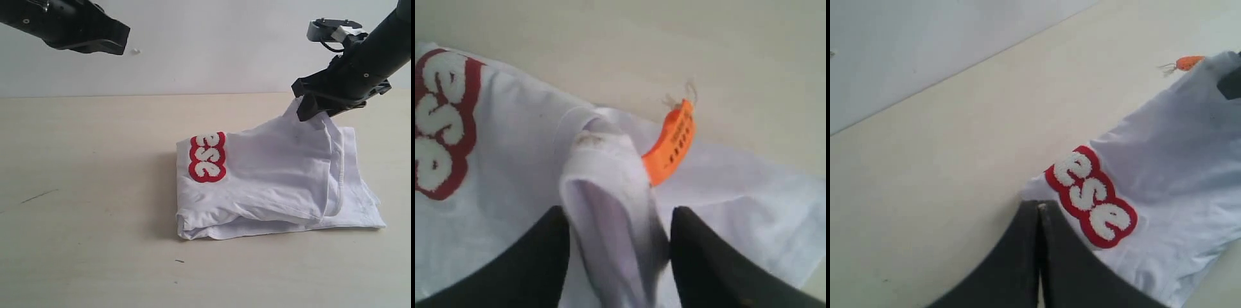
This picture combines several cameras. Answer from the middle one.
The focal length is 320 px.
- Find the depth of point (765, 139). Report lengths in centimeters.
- Approximately 24.4 centimeters
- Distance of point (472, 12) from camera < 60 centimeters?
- Yes
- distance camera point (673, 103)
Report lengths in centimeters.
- Approximately 26.0 centimeters
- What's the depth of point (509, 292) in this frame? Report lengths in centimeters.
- Approximately 6.5 centimeters
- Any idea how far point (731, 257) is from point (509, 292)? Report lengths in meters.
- Approximately 0.054 meters
